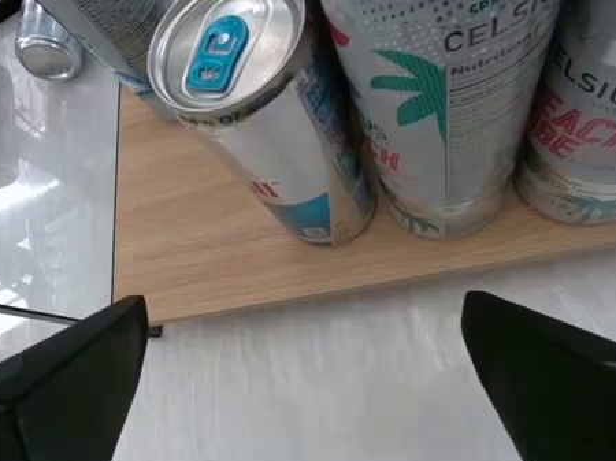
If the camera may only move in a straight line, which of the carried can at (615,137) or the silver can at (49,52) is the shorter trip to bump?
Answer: The carried can
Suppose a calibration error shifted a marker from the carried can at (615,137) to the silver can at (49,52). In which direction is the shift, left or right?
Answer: Left
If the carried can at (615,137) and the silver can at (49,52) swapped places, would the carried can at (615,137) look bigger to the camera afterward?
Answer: No
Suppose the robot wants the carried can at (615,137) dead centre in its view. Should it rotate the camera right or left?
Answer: Right
